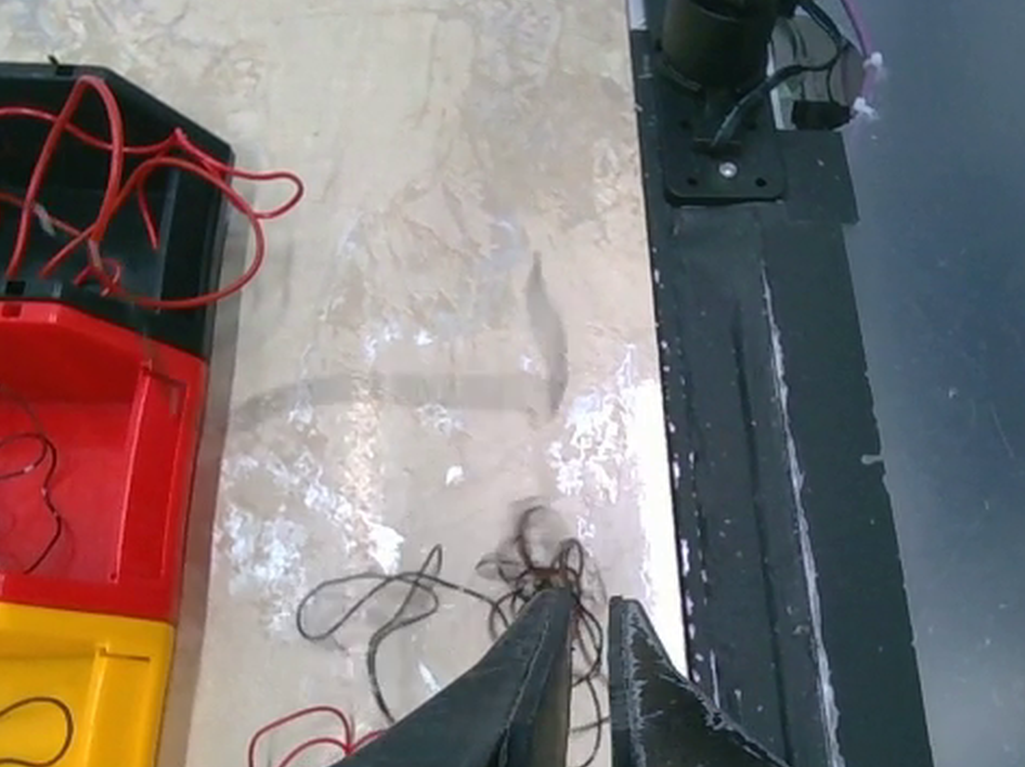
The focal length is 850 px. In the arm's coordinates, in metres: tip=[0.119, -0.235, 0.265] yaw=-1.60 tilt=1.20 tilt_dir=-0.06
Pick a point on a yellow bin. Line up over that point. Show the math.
Yellow bin: at (40, 692)
Spot straight below the gripper: (561, 719)
Error right in the image ≈ -0.222 m
Error up in the image ≈ 0.009 m
Image right, in the arm's axes = (cos(yaw), sin(yaw)) = (cos(-1.60), sin(-1.60)) = (-0.029, -1.000)
Image up, in the arm's axes = (-sin(yaw), cos(yaw)) = (1.000, -0.029)
Move = error right × image right + error up × image up = -0.222 × (-0.029, -1.000) + 0.009 × (1.000, -0.029) = (0.015, 0.222) m
Goal = tip + move = (0.119, -0.235) + (0.015, 0.222) = (0.134, -0.013) m
Distance to move = √(0.015² + 0.222²) = 0.223 m
Lined up already (within 0.02 m)? 0.223 ≥ 0.02, so no
